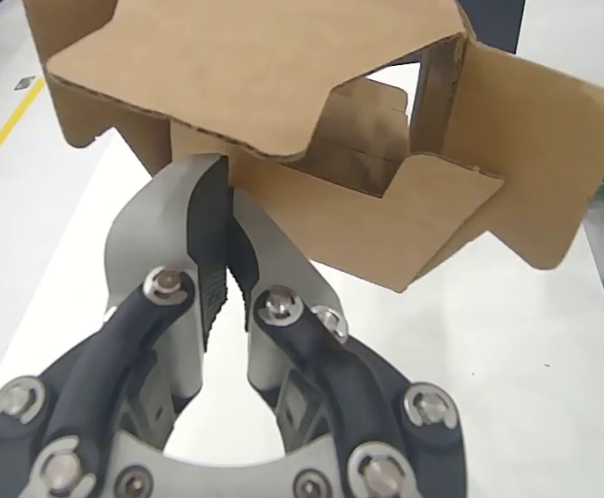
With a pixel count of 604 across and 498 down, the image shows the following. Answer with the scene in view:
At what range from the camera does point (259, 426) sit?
1.246ft

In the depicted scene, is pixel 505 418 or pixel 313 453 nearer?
pixel 313 453

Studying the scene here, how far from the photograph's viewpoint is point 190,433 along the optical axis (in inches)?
15.21

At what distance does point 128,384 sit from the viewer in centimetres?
7.6

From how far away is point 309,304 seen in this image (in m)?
0.097

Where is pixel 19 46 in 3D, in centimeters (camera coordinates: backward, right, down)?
(-245.7, -193.7, -139.5)

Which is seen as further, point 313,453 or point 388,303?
point 388,303

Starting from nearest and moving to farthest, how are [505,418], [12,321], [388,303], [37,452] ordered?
[37,452] < [505,418] < [388,303] < [12,321]

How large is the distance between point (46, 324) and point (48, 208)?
1302 mm

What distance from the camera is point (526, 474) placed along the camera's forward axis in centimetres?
33.3

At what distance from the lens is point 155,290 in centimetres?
8.7

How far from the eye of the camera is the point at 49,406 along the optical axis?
0.070 metres

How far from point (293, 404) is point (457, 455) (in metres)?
0.029

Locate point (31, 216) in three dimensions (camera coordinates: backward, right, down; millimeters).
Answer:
(-1523, -1079, -116)

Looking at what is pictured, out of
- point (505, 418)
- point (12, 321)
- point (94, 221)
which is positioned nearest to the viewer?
point (505, 418)

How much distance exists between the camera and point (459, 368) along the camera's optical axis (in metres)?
0.377

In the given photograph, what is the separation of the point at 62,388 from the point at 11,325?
4.991ft

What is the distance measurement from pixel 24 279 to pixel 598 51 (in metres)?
2.113

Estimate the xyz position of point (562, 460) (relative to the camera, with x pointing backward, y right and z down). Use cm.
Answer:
(-33.3, 17.9, 14.6)

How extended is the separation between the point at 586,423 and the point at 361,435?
345 mm

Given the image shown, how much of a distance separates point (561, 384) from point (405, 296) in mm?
128

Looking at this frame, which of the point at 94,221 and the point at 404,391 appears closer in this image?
the point at 404,391

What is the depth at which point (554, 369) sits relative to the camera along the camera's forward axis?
0.364 meters
